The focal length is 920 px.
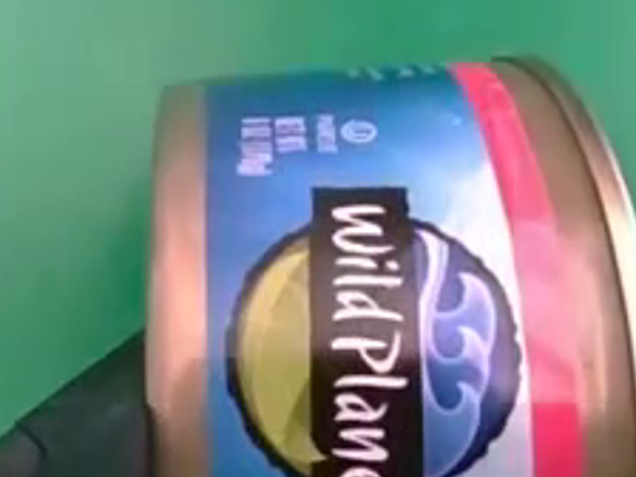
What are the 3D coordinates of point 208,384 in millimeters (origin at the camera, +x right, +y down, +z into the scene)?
(-9, 12, 79)

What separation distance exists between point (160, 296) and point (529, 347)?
33mm

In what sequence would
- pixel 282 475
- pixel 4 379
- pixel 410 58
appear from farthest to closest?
1. pixel 410 58
2. pixel 4 379
3. pixel 282 475

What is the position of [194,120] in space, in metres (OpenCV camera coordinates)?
(-0.013, -0.012, 0.093)

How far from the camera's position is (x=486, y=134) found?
0.09 metres

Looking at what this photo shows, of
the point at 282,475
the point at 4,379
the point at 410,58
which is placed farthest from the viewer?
the point at 410,58

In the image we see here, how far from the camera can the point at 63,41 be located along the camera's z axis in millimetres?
158

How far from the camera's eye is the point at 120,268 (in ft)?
0.52

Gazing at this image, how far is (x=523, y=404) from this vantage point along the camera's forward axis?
79 mm

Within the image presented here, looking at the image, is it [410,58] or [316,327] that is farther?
[410,58]

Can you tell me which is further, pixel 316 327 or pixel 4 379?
pixel 4 379

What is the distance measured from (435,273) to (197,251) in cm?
2.1

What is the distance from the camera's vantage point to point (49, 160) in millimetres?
156

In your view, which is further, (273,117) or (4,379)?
(4,379)

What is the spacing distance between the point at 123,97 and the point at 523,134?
0.09 meters

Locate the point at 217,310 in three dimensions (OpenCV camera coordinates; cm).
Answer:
(-0.9, 0.6, 8.1)

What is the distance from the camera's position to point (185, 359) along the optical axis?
3.16 inches

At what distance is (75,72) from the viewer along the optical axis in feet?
0.52

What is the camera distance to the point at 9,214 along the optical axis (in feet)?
0.51

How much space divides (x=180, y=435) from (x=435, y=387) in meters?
0.02

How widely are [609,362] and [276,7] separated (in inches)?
4.24

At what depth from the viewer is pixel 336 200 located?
84mm
